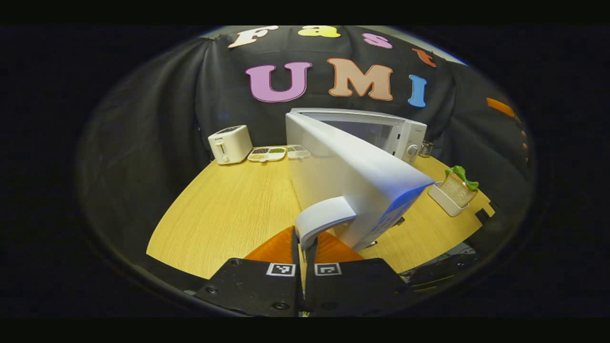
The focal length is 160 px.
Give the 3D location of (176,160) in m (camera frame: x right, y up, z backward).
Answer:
(-0.624, 0.079, -0.540)

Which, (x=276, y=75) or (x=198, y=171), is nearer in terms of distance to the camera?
(x=276, y=75)

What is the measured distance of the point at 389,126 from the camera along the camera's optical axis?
0.400m

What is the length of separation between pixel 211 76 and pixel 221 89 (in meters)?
0.108

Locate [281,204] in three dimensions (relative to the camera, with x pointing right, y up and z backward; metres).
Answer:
(-0.057, -0.081, -0.360)

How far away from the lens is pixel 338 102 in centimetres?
66.1

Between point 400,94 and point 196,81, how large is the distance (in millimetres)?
1097

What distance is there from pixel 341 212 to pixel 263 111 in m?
0.722

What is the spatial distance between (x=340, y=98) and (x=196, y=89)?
751 mm

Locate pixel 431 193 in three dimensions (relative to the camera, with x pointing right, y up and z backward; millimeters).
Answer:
(402, -67, -356)

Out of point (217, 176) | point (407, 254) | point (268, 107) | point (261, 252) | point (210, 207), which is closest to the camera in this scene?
point (261, 252)

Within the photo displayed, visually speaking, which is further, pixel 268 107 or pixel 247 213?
pixel 268 107

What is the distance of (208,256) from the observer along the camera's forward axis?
0.210 m

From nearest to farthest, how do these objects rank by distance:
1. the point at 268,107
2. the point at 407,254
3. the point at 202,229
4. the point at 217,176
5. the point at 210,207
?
the point at 407,254 → the point at 202,229 → the point at 210,207 → the point at 217,176 → the point at 268,107

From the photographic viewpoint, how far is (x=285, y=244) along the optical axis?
102 mm

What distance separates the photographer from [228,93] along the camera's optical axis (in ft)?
1.888

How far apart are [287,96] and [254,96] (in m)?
0.160

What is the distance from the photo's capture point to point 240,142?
580 millimetres

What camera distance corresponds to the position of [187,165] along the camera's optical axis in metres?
0.622

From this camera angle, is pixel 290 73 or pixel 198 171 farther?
pixel 198 171

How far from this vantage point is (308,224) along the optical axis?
101 millimetres

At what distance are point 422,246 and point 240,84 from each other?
93.4 cm

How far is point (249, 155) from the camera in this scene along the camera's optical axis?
0.662 meters
